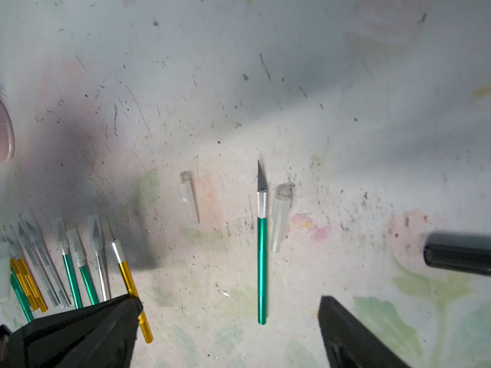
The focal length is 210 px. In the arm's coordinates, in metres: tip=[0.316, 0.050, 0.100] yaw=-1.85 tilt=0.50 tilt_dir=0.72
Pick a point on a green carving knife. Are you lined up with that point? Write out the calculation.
Green carving knife: at (261, 252)
Where the gripper would land: (268, 232)
Gap right in the image: about -0.005 m
Gap up in the image: about -0.018 m
Image right, in the arm's axes = (cos(yaw), sin(yaw)) = (cos(-1.85), sin(-1.85)) = (-0.276, -0.961)
Image up, in the arm's axes = (-sin(yaw), cos(yaw)) = (0.961, -0.276)
Move = gap right * image right + gap up * image up = -0.005 * (-0.276, -0.961) + (-0.018) * (0.961, -0.276) = (-0.016, 0.010) m
New position = tip + move = (0.316, 0.050) + (-0.016, 0.010) = (0.300, 0.060) m
Distance to move = sqrt((-0.016)^2 + 0.010^2) = 0.019 m
Lined up (within 0.02 m)? 0.019 < 0.02, so yes
